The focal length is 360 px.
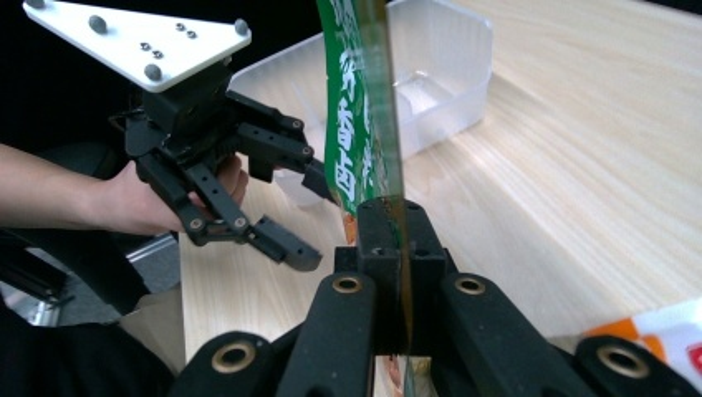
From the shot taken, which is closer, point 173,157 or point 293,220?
point 173,157

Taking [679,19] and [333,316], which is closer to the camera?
[333,316]

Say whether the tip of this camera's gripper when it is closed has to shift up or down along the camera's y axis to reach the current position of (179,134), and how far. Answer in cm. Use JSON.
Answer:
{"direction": "up", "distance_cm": 4.6}

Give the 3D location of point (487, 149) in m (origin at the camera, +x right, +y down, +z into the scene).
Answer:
(0.130, -0.047, 0.339)

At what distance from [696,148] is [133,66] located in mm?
391

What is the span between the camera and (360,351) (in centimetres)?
5.4

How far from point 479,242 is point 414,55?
0.256 metres

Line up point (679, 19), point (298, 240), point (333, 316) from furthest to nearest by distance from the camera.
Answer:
point (679, 19)
point (298, 240)
point (333, 316)

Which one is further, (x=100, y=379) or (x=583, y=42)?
(x=583, y=42)

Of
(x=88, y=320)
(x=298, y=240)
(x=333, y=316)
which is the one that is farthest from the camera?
(x=88, y=320)

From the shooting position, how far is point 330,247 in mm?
313

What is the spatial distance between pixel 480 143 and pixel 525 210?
90 mm

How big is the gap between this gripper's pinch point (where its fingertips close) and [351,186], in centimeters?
6.1

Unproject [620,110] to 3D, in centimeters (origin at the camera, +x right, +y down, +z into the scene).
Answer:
(24.8, -8.2, 32.7)

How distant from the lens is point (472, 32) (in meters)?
0.336

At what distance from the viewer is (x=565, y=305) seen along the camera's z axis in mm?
232

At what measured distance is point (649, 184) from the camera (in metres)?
0.271

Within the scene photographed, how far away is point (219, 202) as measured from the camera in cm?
19.7

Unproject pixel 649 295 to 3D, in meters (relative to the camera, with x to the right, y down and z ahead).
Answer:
(0.187, 0.060, 0.223)

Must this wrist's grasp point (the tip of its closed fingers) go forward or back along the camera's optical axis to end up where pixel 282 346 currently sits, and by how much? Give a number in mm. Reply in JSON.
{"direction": "back", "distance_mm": 48}

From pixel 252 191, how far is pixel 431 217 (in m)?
0.194

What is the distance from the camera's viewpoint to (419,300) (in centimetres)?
7.6

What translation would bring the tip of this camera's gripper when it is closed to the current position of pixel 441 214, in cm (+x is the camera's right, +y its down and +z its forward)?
(6.9, 0.4, 19.3)

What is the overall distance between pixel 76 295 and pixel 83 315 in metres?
0.108

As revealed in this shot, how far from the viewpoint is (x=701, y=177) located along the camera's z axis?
263mm

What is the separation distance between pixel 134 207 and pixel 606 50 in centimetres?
48.5

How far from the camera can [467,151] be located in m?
0.345
